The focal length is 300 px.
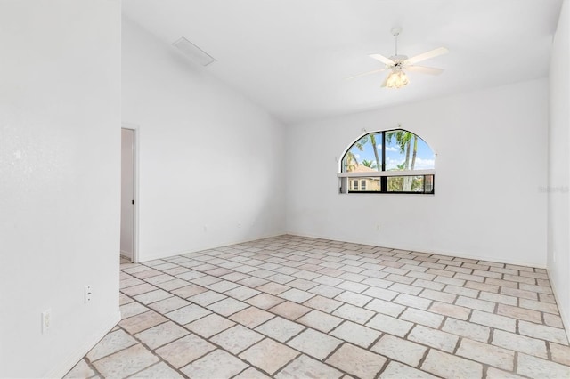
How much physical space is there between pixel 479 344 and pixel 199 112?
514cm

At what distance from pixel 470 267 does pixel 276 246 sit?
3.30 metres

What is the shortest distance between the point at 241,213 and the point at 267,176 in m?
1.18

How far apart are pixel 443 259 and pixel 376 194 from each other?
1.75 metres

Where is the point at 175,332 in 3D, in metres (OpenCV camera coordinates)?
(-0.88, 1.14, 2.37)

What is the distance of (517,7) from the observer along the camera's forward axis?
295 cm

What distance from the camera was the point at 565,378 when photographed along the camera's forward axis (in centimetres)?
179

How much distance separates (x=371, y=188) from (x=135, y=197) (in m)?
4.45

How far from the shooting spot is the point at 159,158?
487cm

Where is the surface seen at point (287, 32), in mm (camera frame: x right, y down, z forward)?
(30, -2089, 3932)

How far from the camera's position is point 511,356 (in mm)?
2037

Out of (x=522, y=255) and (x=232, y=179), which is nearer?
(x=522, y=255)

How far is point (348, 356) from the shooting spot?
203 centimetres

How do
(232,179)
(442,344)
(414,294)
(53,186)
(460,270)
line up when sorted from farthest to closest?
(232,179)
(460,270)
(414,294)
(442,344)
(53,186)

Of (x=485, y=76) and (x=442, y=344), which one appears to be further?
(x=485, y=76)

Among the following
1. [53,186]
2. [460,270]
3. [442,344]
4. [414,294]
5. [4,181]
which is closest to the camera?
[4,181]

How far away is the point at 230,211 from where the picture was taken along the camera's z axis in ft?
19.9

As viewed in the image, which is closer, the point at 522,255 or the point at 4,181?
the point at 4,181

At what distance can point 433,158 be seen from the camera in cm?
541

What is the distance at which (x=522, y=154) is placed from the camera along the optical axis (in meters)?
4.51

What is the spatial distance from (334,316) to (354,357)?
2.15 feet

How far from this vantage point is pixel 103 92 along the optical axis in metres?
2.27

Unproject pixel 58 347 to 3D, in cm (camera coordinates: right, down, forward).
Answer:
(-138, 96, 179)
